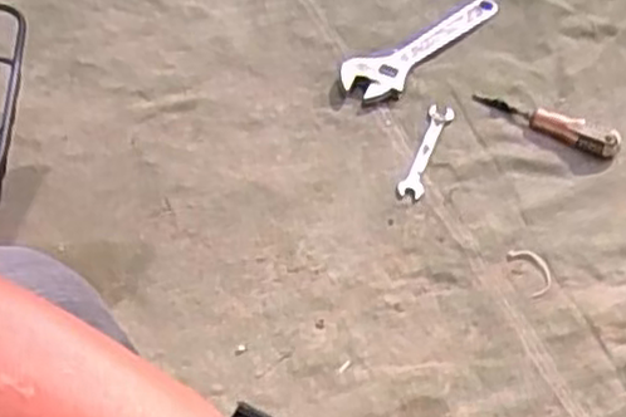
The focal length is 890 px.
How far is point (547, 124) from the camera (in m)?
1.060
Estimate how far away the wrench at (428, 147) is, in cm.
104.3
